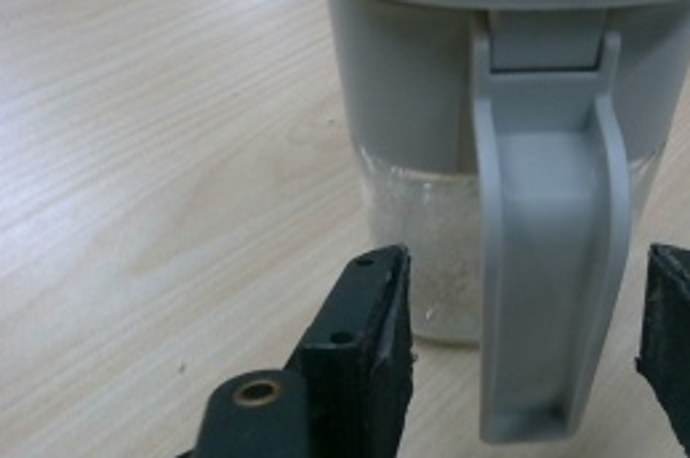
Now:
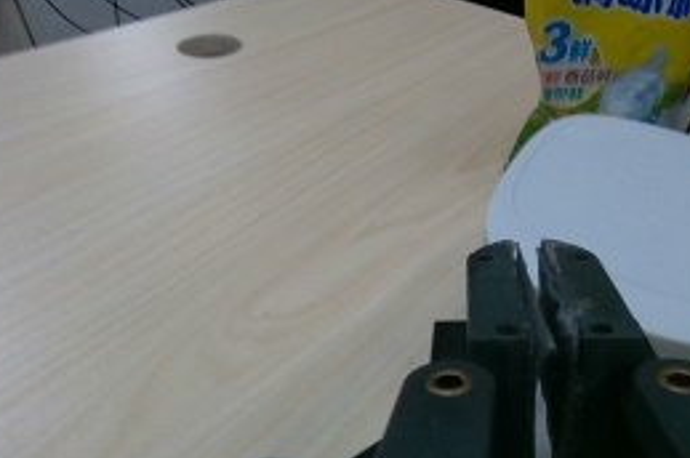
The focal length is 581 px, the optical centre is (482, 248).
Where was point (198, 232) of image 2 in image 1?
[268, 45]
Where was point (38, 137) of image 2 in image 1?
out of view
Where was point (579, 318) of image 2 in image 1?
on the gripper
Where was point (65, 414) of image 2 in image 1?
[128, 200]
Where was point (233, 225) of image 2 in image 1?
[304, 39]
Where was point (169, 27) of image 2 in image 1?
out of view
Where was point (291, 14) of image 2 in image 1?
out of view
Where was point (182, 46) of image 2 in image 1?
out of view
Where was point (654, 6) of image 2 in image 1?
out of view
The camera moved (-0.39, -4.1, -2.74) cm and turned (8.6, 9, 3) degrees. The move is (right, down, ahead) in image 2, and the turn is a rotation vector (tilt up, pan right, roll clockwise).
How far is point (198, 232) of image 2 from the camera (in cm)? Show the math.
Match in image 1: (268, 45)
Lens distortion: small
Corrected for the turn = (268, 45) rotated by (-8.6, -9, -3) degrees = (160, 142)
Disparity in y = 142 − 232 = -90 px
Pixels from centre = 142 − 248 = -106 px
Depth = (focal length × move down − pixels from centre × move ahead) / disparity = (581 × (-4.1) − (-106) × (-2.74)) / (-90) = (-2382.1 − 290.44) / (-90) = -2672.54 / (-90) = 29.7 cm
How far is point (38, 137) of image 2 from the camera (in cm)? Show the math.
Match in image 1: out of view, so can't triangulate
Depth ≈ 33.9 cm
